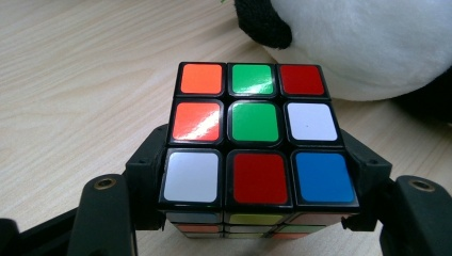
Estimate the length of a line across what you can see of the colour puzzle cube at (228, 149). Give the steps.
Actual size ≈ 5.1 cm
Edges: (166, 149), (345, 151)
Size in the image = √((345 - 166)² + (151 - 149)²) = 179 px
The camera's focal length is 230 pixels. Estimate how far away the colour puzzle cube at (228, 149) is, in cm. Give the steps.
Depth = focal length · actual size / size in the image = 230 · 5.1 / 179 = 6.6 cm
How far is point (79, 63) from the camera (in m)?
0.17
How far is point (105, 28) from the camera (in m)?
0.19
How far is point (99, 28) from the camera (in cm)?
19.0
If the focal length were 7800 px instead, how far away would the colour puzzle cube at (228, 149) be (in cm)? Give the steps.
Depth = focal length · actual size / size in the image = 7800 · 5.1 / 179 = 222.2 cm
